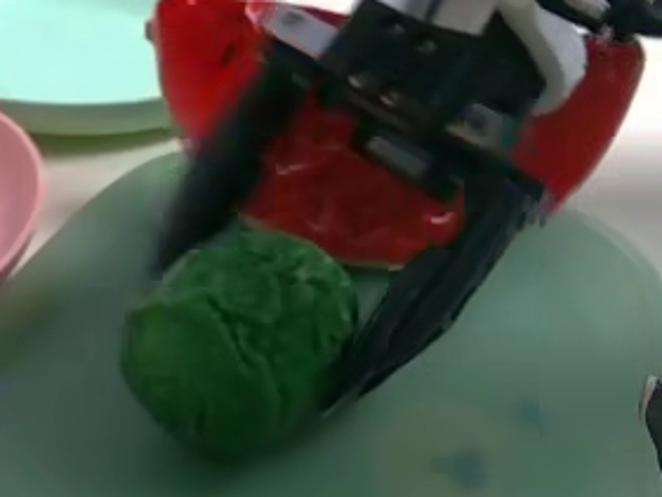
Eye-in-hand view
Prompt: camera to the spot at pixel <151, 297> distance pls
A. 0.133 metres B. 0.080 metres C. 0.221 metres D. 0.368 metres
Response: C

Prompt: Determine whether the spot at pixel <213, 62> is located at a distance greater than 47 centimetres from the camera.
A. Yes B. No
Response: B

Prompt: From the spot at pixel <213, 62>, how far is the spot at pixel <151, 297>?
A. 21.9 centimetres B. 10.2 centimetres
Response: B

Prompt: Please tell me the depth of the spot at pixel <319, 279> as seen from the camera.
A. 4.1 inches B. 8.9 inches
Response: B

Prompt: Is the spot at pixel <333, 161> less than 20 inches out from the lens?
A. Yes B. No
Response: A

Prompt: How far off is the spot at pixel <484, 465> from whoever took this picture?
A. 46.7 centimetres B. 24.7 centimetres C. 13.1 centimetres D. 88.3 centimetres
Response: B

